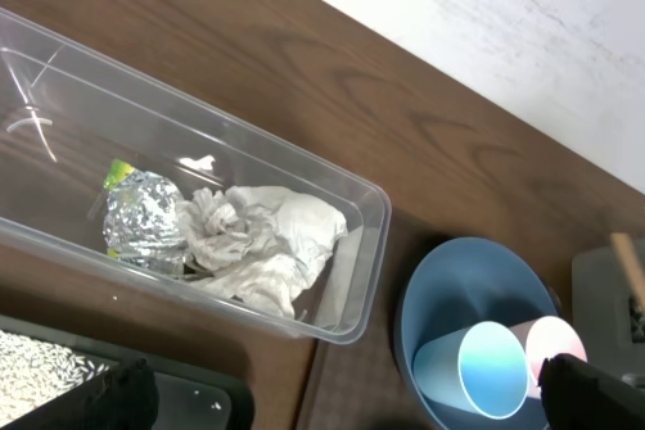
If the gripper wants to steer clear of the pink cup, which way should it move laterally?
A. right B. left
B. left
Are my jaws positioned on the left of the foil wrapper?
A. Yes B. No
B. No
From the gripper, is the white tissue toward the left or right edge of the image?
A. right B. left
B. left
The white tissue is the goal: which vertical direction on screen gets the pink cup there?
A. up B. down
A. up
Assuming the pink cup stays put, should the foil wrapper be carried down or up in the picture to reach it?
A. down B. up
A. down
